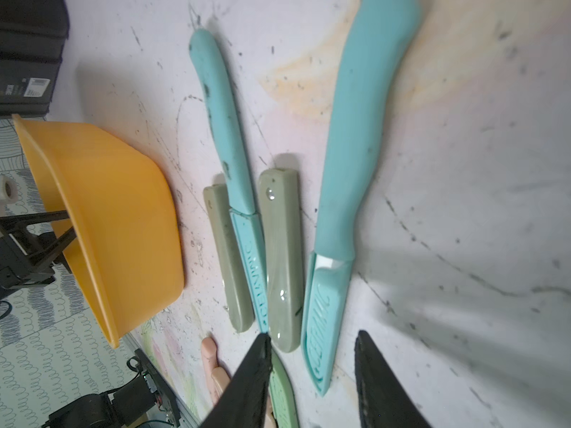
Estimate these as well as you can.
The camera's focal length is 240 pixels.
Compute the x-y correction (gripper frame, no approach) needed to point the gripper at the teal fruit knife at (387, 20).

You'd move 2.0 centimetres to the right and 10.1 centimetres up.

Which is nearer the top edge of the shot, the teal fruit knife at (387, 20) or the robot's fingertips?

The teal fruit knife at (387, 20) is nearer the top of the shot than the robot's fingertips.

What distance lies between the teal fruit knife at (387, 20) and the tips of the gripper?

That's about 10.4 centimetres.

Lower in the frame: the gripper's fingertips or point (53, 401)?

In the frame, point (53, 401) appears lower than the gripper's fingertips.

